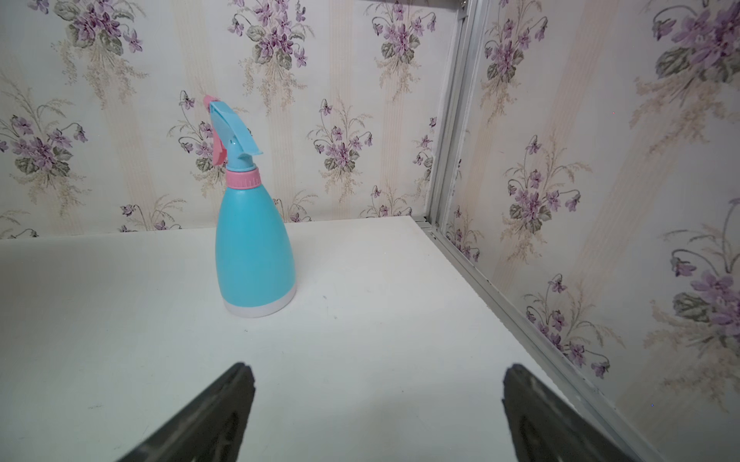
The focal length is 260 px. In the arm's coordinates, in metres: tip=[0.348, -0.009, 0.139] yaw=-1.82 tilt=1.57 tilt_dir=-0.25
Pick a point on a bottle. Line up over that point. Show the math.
Bottle: at (255, 266)
Spot straight below the gripper: below the picture
Gap right in the picture ≈ -0.119 m
Gap up in the picture ≈ 0.162 m
Picture right, in the arm's axes = (cos(yaw), sin(yaw)) = (cos(-1.82), sin(-1.82)) = (-0.247, -0.969)
Picture up, in the arm's axes = (-sin(yaw), cos(yaw)) = (0.969, -0.247)
Move = gap right * picture right + gap up * picture up = -0.119 * (-0.247, -0.969) + 0.162 * (0.969, -0.247) = (0.186, 0.075) m
New position = tip + move = (0.348, -0.009) + (0.186, 0.075) = (0.534, 0.066) m
Distance to move = sqrt(0.186^2 + 0.075^2) = 0.201 m
Lined up before the move (within 0.02 m)? 0.201 >= 0.02, so no
